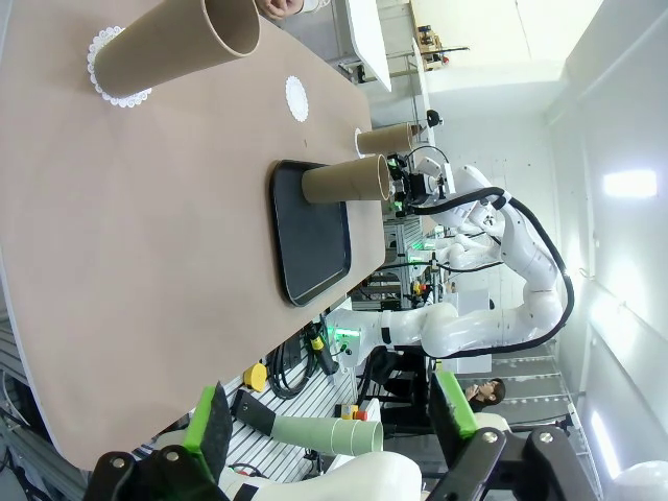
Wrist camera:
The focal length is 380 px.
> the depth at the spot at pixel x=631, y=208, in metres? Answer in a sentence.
Along the camera's viewing axis, the spot at pixel x=631, y=208 is 2.73 m out.
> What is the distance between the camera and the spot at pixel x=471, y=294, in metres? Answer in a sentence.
Looking through the camera, the spot at pixel x=471, y=294 is about 2.82 m away.
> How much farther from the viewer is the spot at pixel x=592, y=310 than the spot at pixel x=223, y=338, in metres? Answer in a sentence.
Taking the spot at pixel x=223, y=338 as the reference, the spot at pixel x=592, y=310 is farther away by 3.33 m.
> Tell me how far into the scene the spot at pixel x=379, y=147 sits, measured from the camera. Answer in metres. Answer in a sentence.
As far as I can tell, the spot at pixel x=379, y=147 is 1.07 m from the camera.
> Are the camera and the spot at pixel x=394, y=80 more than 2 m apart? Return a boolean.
true
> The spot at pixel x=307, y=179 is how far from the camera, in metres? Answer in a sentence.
From the viewpoint of this photo, the spot at pixel x=307, y=179 is 0.72 m away.
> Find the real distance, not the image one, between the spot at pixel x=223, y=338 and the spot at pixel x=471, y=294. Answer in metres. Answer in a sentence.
The vector from the spot at pixel x=223, y=338 to the spot at pixel x=471, y=294 has a length of 2.64 m.
